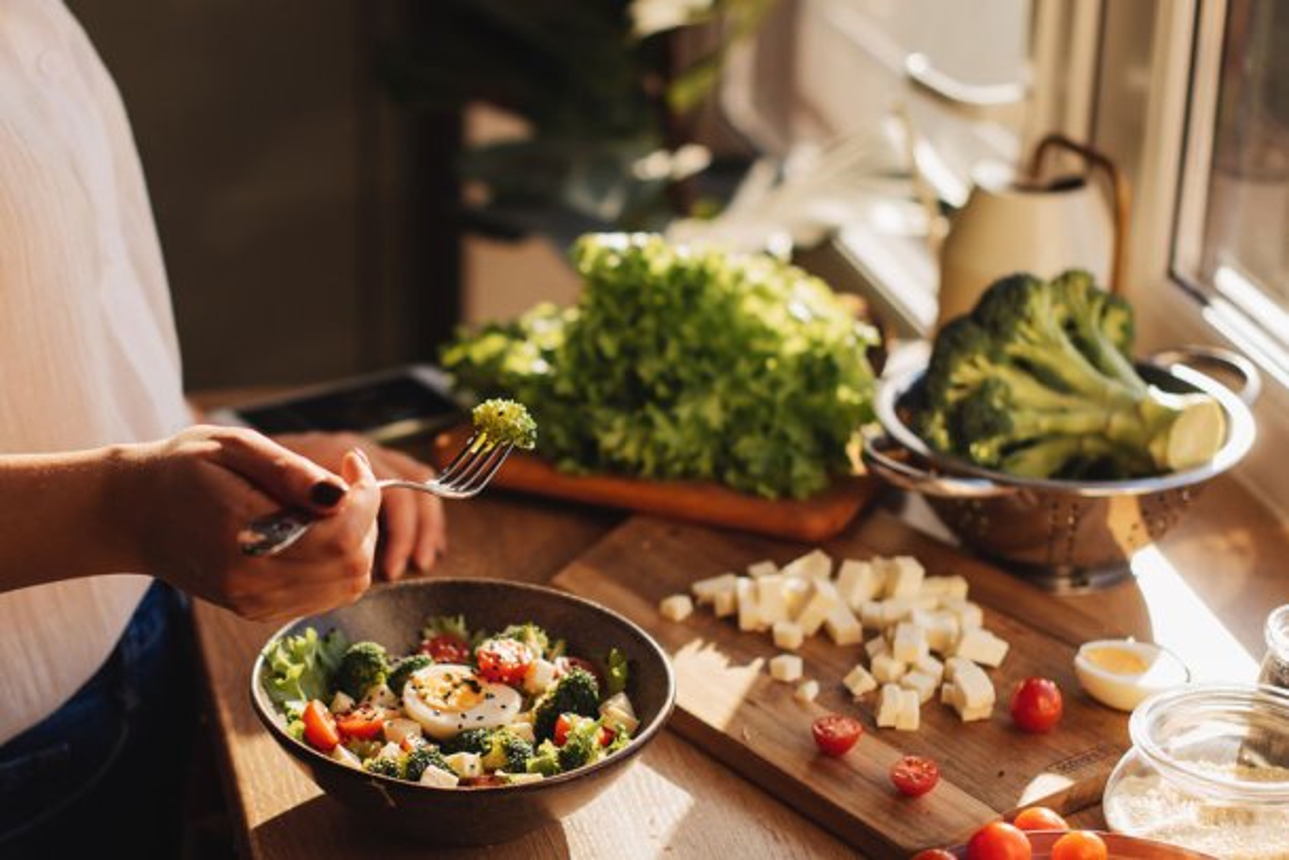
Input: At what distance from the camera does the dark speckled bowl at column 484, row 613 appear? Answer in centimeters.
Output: approximately 148.6 centimeters
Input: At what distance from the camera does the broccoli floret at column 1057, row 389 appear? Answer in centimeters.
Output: approximately 159.8 centimeters
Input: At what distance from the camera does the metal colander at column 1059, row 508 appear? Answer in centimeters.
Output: approximately 155.5 centimeters
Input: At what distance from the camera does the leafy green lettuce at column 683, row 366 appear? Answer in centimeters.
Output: approximately 171.6 centimeters
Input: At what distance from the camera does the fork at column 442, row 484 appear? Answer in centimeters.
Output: approximately 138.4 centimeters
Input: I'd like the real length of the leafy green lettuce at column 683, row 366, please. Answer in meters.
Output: approximately 0.276 meters
